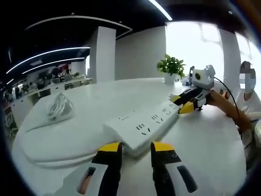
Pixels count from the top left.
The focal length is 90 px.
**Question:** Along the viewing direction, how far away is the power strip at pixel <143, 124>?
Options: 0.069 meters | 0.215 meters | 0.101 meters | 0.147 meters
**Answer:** 0.147 meters

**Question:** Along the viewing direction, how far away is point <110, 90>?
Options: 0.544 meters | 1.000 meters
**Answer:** 0.544 meters

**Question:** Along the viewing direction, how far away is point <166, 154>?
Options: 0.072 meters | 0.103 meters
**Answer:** 0.072 meters

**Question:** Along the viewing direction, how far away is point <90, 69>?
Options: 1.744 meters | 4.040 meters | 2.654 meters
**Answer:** 2.654 meters

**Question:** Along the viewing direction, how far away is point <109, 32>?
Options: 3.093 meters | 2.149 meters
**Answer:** 2.149 meters

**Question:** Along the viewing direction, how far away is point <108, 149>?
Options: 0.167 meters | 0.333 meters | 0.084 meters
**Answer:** 0.084 meters

